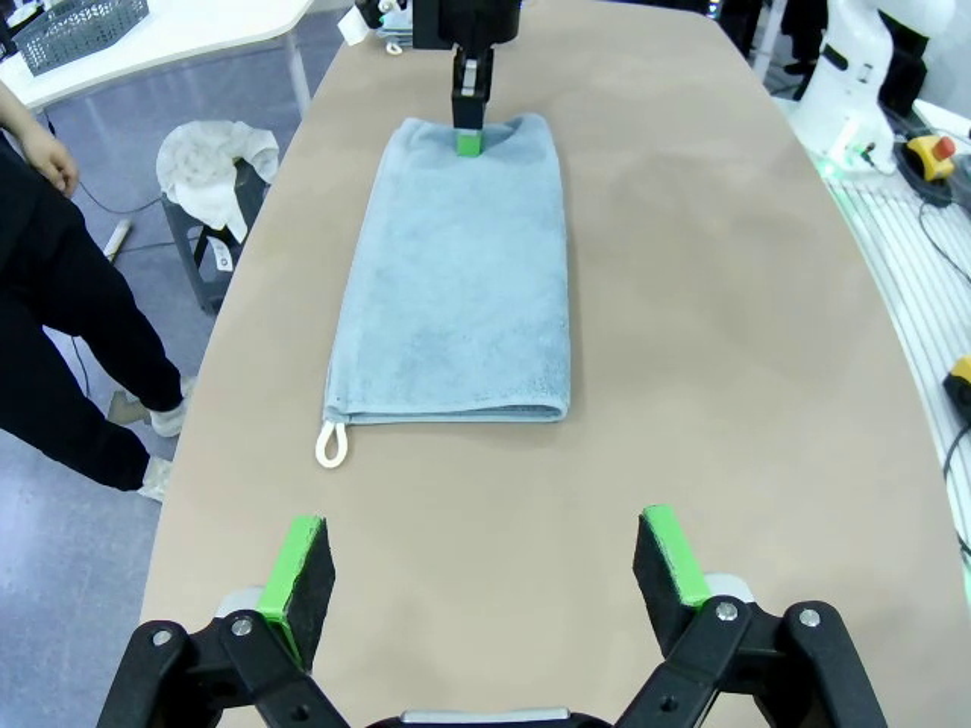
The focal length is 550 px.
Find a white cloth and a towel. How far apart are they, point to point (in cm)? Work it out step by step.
White cloth: pixel (201, 152), depth ≈ 120.0 cm
Towel: pixel (452, 326), depth ≈ 41.0 cm
Difference in the image plane ≈ 87.8 cm
Depth difference = 120.0 − 41.0 = 79.0 cm
Total distance = √(difference in the image plane² + depth difference²) = √(87.8² + 79.0²) = 118.1 cm
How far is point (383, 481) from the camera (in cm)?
34.8
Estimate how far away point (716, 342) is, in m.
0.40
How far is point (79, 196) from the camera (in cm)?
196.0
